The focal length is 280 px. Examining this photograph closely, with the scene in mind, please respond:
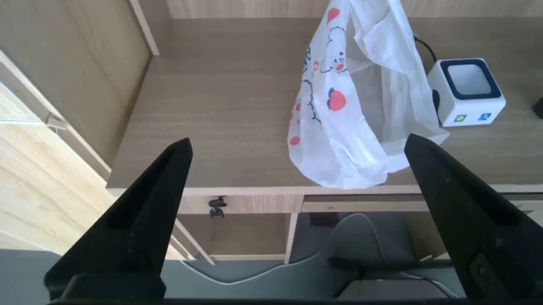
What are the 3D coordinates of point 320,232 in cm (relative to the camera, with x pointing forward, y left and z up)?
(113.5, -20.2, -29.2)

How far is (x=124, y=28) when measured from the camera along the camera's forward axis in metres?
0.530

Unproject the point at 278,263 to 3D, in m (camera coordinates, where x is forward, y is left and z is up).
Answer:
(1.075, -0.034, -0.394)

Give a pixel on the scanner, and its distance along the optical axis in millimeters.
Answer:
(467, 89), 492 millimeters

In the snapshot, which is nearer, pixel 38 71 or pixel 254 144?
pixel 38 71

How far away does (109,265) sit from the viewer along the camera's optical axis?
0.071 meters

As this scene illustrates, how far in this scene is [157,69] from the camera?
60.3cm

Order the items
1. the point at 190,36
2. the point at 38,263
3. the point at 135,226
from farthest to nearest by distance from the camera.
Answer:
the point at 38,263
the point at 190,36
the point at 135,226

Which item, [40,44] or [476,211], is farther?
[40,44]

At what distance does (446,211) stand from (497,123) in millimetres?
574

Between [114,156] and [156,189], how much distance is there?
0.495m

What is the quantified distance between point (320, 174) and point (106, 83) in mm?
395

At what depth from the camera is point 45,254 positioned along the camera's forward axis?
3.745 feet

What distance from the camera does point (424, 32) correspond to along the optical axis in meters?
0.685

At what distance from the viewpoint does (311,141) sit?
16.61 inches

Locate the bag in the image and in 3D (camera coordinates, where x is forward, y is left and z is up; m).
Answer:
[348,127], at (0.364, -0.101, 0.042)

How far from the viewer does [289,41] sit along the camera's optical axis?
0.659 m

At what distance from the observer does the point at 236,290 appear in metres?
1.030

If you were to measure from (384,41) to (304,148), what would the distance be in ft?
0.859
